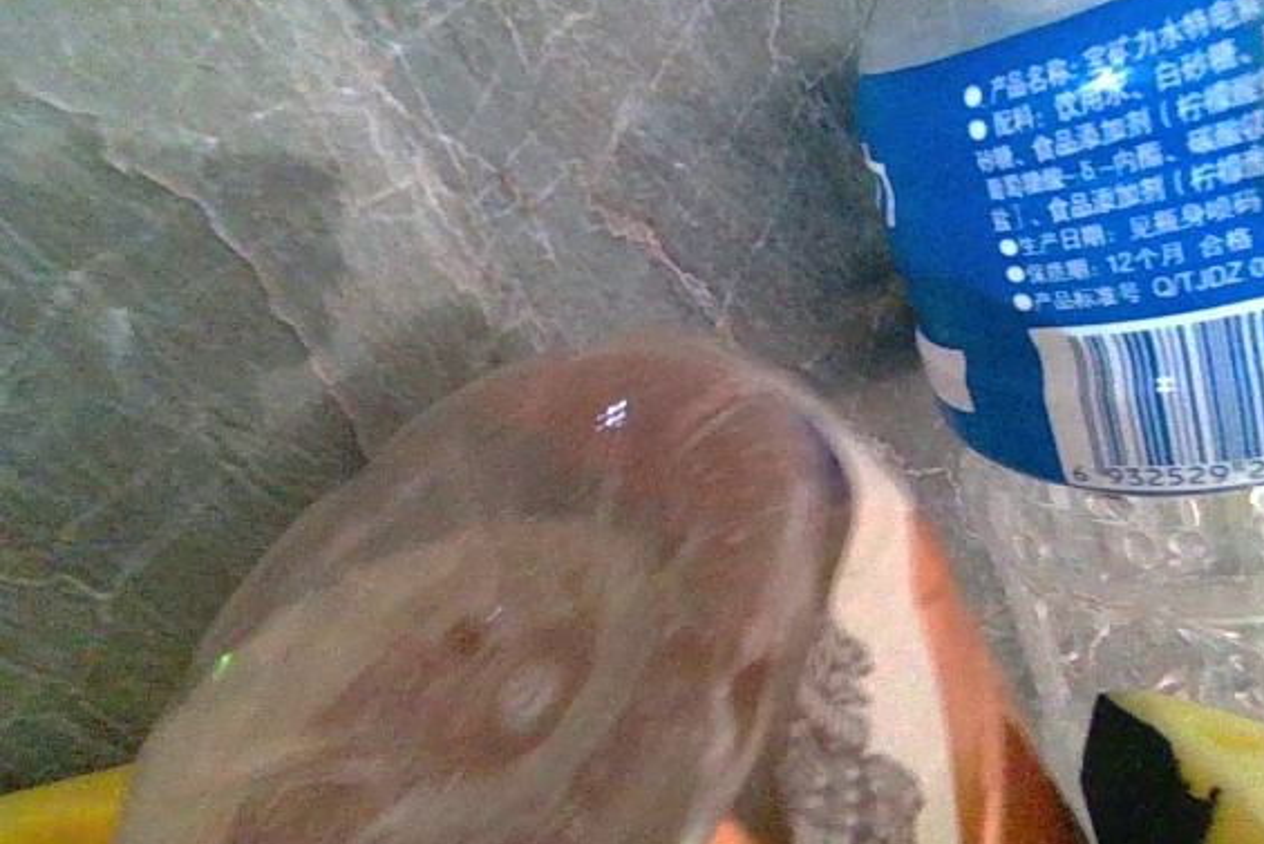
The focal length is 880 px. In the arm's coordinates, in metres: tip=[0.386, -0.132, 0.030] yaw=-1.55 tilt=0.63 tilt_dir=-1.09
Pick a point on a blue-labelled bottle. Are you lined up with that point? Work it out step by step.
Blue-labelled bottle: at (1142, 213)
Going straight down, the gripper lands at: (716, 742)
Offset right in the picture ≈ 0.025 m
Offset up in the picture ≈ 0.053 m
Picture right, in the arm's axes = (cos(yaw), sin(yaw)) = (cos(-1.55), sin(-1.55)) = (0.021, -1.000)
Picture up, in the arm's axes = (-sin(yaw), cos(yaw)) = (1.000, 0.021)
Move = offset right * picture right + offset up * picture up = 0.025 * (0.021, -1.000) + 0.053 * (1.000, 0.021) = (0.054, -0.024) m
Target = tip + move = (0.386, -0.132) + (0.054, -0.024) = (0.440, -0.156) m
Length of the move = sqrt(0.054^2 + (-0.024)^2) = 0.059 m
Lined up (within 0.02 m)? 0.059 >= 0.02, so no
